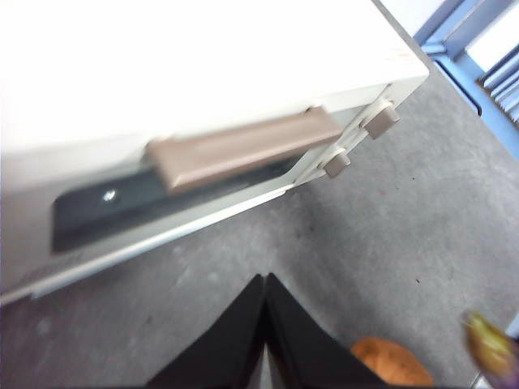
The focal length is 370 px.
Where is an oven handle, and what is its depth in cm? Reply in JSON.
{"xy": [242, 147], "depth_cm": 20.7}
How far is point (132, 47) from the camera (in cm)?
18.8
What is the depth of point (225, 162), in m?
0.195
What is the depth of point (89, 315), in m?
0.307
